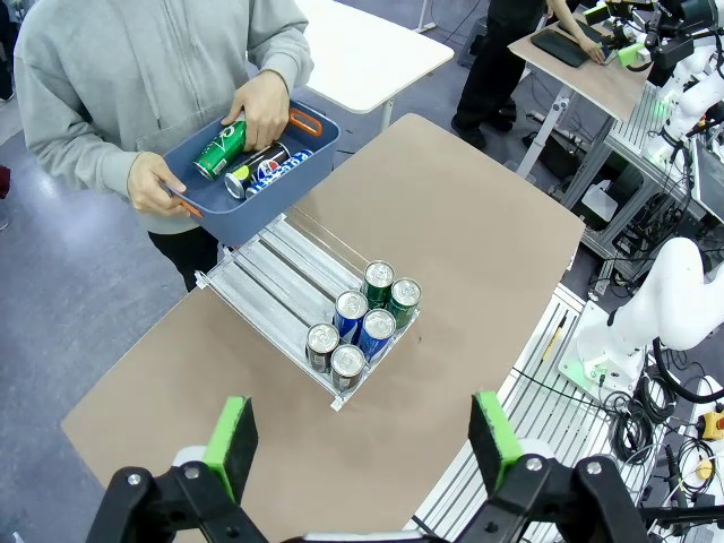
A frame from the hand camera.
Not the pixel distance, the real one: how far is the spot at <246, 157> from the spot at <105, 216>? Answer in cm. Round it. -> 165 cm
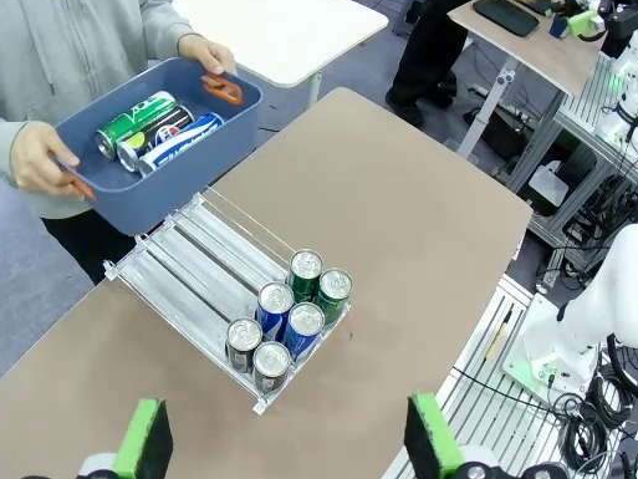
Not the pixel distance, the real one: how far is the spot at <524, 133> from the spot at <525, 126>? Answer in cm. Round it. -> 8 cm
